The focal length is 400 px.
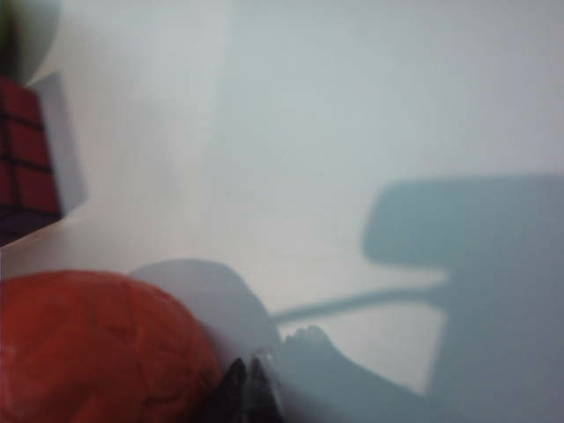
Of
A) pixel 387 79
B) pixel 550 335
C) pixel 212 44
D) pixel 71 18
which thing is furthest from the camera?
pixel 71 18

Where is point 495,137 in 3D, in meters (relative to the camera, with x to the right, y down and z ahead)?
(0.060, -0.021, 0.115)

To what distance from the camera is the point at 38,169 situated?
0.502 feet

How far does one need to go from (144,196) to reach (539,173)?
0.126 m

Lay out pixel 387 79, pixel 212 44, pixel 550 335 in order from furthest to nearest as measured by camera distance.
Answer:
pixel 212 44
pixel 387 79
pixel 550 335

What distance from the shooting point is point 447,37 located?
0.407 feet

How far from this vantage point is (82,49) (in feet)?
0.546

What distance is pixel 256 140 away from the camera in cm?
13.7

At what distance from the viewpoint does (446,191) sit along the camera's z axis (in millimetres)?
117

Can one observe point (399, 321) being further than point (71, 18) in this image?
No

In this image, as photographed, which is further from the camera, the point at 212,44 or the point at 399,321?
the point at 212,44

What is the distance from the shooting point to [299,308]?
12.4 cm

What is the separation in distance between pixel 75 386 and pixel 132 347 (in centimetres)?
1.3

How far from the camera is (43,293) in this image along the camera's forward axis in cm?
8.8

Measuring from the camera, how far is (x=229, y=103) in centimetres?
14.2

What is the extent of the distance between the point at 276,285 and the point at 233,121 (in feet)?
0.193

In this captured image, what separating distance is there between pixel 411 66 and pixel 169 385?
11.1 cm

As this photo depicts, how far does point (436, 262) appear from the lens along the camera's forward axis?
0.376 feet

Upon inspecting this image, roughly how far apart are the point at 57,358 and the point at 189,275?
0.061 m

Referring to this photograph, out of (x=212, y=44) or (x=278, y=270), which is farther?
(x=212, y=44)

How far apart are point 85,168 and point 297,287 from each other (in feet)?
0.316

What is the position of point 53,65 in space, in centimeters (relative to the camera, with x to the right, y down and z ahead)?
(-9.9, -6.1, 17.0)

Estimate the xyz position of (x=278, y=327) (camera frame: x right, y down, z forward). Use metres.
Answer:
(-0.003, 0.036, 0.125)
